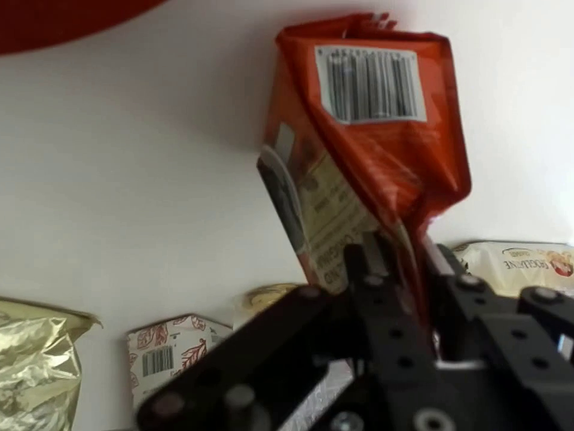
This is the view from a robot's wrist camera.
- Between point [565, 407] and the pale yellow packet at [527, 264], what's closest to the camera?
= point [565, 407]
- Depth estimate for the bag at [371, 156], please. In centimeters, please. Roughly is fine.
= 15
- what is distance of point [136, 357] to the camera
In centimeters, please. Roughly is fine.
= 47
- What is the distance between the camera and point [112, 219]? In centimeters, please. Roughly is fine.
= 29
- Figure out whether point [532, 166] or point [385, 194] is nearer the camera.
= point [385, 194]
